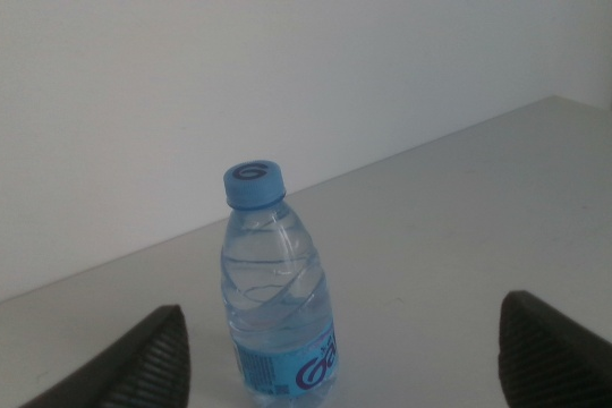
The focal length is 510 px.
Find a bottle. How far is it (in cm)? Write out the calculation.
Location: (277, 300)
Endpoints: (223, 295), (324, 276)
Span in pixels = sqrt((324 - 223)**2 + (295 - 276)**2) = 103 px
Physical span ~ 6.3 cm
Depth = focal length * physical span / span in pixels = 510 * 6.3 / 103 = 31.2 cm
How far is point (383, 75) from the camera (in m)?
0.585
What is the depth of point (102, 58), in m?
0.434
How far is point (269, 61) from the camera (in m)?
0.508
